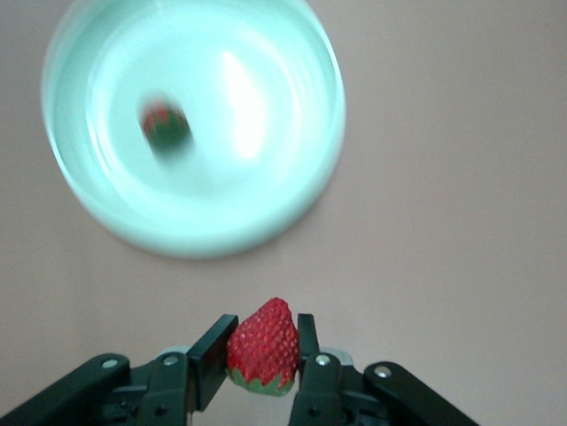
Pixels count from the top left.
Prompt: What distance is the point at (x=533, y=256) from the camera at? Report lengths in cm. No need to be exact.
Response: about 26 centimetres

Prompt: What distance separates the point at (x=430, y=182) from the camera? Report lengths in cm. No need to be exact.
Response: about 26 centimetres

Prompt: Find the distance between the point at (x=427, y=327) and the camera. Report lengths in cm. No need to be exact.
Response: about 25 centimetres

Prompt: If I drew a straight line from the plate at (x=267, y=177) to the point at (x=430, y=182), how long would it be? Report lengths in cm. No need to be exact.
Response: about 12 centimetres

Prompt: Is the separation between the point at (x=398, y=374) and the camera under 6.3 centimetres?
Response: no

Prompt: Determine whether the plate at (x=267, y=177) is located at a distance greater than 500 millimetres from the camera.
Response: no

